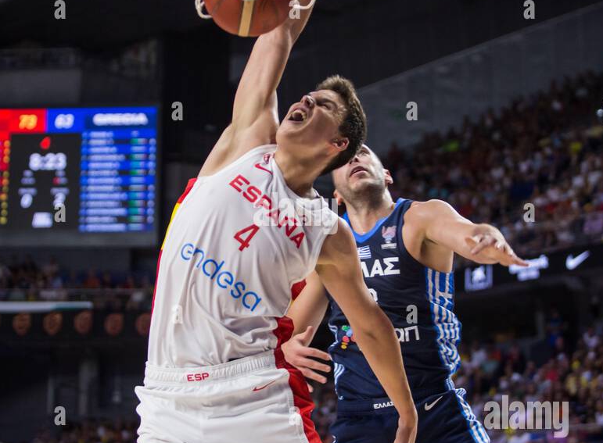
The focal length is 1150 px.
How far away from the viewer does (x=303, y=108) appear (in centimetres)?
395

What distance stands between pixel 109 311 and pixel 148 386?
14.0 meters

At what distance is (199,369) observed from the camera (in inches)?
143

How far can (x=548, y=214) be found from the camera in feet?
50.7

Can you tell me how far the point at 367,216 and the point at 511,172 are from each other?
1215 cm

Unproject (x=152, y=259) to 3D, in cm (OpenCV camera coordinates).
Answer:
(-246, 62, 1885)

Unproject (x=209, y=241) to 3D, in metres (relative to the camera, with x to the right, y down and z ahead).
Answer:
(-0.30, 0.07, 3.71)

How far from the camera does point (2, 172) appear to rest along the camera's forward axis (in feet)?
58.0

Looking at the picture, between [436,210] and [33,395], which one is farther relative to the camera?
[33,395]

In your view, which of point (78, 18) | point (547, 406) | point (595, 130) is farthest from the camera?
point (78, 18)

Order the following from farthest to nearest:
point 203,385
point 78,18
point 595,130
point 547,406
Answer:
point 78,18
point 595,130
point 547,406
point 203,385

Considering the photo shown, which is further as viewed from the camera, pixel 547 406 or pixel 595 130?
pixel 595 130

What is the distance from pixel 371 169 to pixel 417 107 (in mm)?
15892

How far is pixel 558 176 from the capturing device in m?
16.4

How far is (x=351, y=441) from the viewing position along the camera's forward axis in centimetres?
490

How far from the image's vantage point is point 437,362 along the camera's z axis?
4.97 meters

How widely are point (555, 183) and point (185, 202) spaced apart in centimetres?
1316

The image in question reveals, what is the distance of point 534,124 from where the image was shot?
59.5 ft

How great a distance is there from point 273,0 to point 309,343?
1.39 meters

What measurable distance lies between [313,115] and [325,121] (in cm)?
5

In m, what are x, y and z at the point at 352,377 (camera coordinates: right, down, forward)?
(0.22, 0.68, 4.99)

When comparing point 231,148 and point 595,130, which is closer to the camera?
point 231,148

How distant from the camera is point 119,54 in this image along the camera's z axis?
20.7 m
